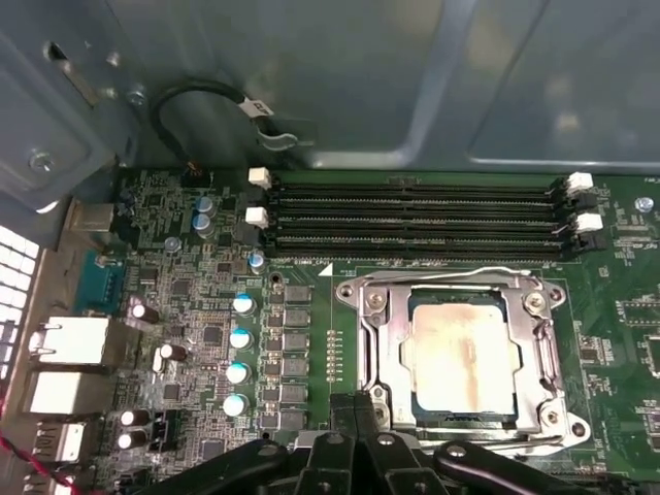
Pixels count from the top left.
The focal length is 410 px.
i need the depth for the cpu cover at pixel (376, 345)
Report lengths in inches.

around 6.7 in

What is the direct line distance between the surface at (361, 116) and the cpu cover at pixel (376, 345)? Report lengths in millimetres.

around 97 mm

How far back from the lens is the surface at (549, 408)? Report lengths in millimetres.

around 160 mm

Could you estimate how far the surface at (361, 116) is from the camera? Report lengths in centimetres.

around 17.2 cm

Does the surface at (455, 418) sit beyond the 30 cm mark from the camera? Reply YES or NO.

NO

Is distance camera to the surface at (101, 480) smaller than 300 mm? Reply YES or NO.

YES

